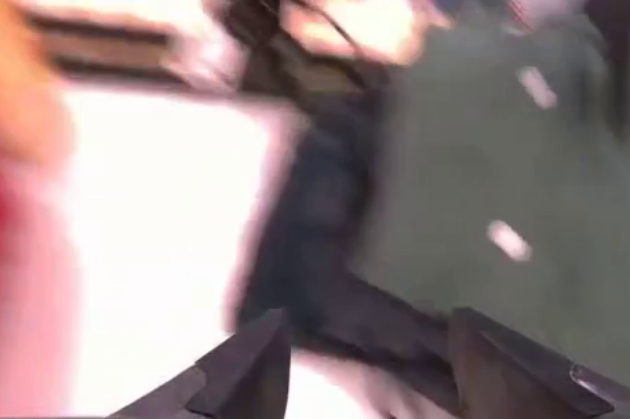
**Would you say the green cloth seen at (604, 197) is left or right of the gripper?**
right

